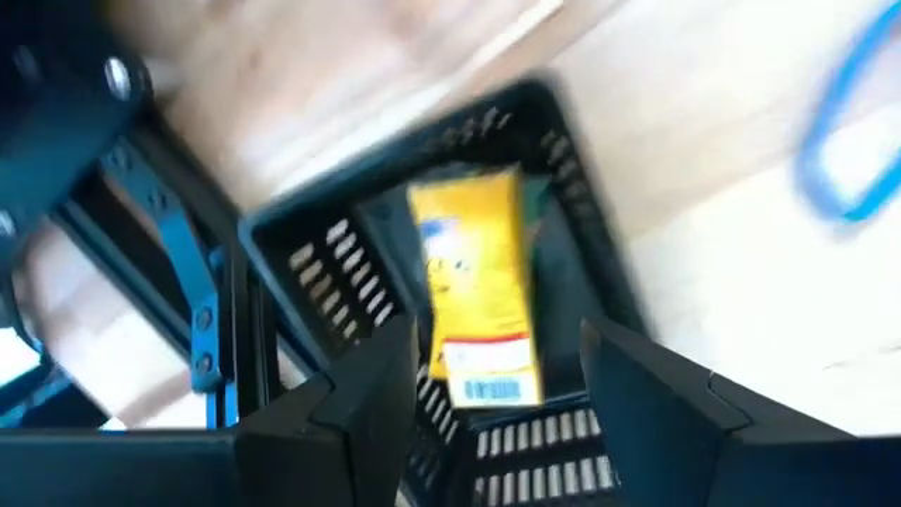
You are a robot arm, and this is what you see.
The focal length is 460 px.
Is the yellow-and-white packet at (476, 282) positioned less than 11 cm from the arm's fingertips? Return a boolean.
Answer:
True
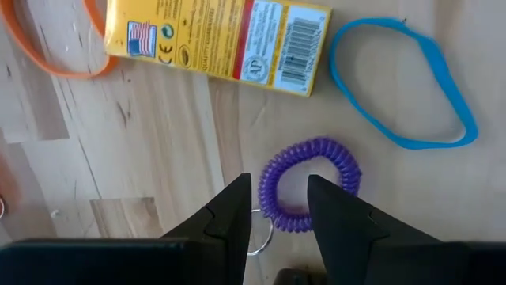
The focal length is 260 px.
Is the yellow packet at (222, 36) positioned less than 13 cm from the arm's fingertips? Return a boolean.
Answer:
True
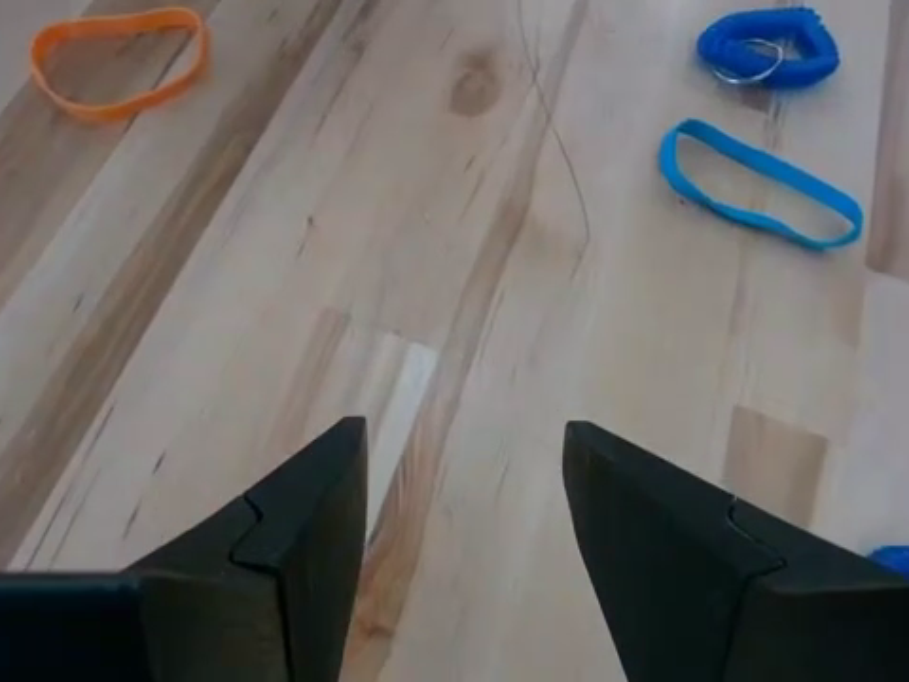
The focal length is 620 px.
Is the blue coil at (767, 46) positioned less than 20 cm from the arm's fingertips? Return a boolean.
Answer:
False
